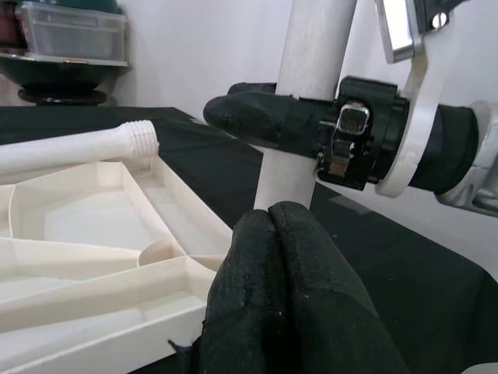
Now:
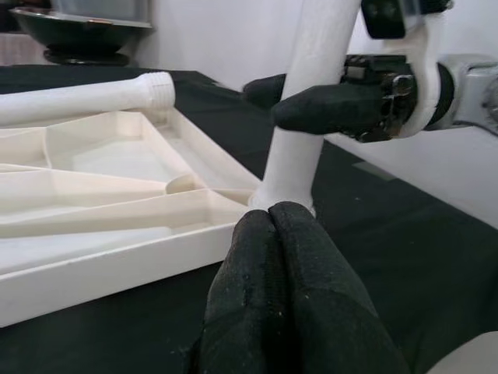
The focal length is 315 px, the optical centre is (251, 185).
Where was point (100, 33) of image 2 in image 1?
[77, 73]
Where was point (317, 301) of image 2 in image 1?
on the gripper
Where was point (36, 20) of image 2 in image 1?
[12, 62]
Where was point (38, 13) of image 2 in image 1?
[13, 54]
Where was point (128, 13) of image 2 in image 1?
[105, 52]
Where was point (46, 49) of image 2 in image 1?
[20, 88]
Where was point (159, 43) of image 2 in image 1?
[136, 80]
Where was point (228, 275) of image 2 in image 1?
on the gripper
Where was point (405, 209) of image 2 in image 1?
[381, 245]
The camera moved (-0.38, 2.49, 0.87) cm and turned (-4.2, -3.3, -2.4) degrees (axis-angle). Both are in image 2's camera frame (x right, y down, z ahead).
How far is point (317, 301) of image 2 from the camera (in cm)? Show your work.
In image 1: it moves with the camera, so can't triangulate
Depth ≈ 6.0 cm
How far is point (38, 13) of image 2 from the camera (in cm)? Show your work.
In image 1: (13, 54)
Lens distortion: small
Corrected for the turn = (13, 54) rotated by (4.2, 3.3, 2.4) degrees = (39, 22)
Shift in y = 22 − 13 = 9 px, too small to triangulate
Depth ≈ 89.1 cm
